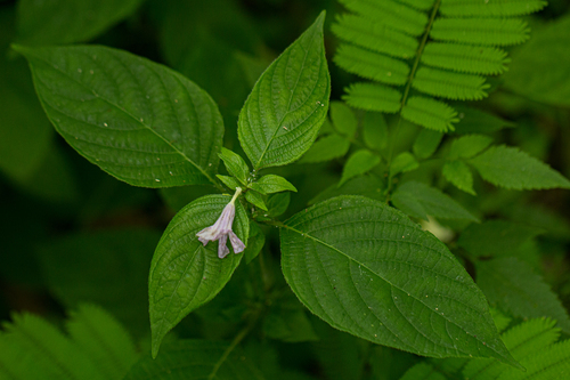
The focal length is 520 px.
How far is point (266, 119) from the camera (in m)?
0.236
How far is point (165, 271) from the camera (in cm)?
20.8
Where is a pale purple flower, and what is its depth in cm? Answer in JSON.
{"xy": [224, 229], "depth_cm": 20.6}
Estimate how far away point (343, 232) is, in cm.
22.3
